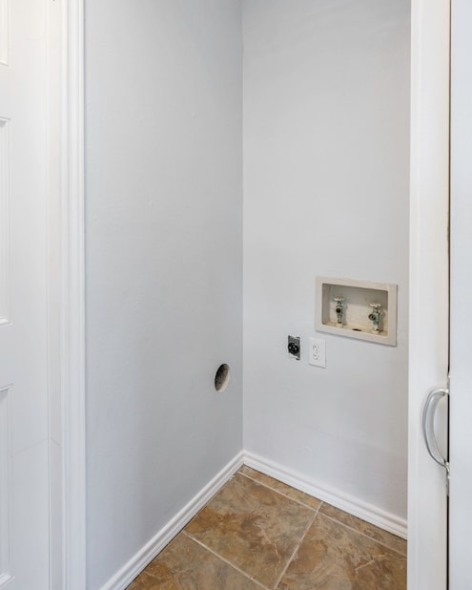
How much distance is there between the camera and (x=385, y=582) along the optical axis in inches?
52.6

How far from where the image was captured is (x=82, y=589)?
3.67ft

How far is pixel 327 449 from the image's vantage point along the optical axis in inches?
67.8

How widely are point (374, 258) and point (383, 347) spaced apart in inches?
15.1

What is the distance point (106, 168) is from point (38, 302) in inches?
18.7

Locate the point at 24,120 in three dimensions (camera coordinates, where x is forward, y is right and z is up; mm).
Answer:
(958, -615, 506)

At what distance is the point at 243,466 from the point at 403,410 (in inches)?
36.2

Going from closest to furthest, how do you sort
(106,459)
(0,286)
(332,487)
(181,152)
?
(0,286)
(106,459)
(181,152)
(332,487)

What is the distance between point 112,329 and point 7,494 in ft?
1.78

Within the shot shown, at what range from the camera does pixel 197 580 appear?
51.7 inches

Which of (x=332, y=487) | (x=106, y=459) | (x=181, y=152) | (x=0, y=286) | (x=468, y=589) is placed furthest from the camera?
(x=332, y=487)

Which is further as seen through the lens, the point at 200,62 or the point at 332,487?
the point at 332,487

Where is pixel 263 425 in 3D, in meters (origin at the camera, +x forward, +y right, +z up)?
(1.90, 0.14, -0.69)

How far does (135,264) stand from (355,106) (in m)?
1.14

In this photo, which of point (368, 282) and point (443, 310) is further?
point (368, 282)

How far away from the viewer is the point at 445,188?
2.20 ft

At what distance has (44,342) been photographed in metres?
1.07

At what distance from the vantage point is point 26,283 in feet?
3.30

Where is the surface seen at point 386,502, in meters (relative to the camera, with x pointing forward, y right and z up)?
(1.58, 0.65, -0.89)

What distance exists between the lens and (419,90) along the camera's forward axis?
0.67 metres

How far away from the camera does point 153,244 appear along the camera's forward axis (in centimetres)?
130

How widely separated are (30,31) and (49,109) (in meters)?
0.21

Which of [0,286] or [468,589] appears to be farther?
[0,286]
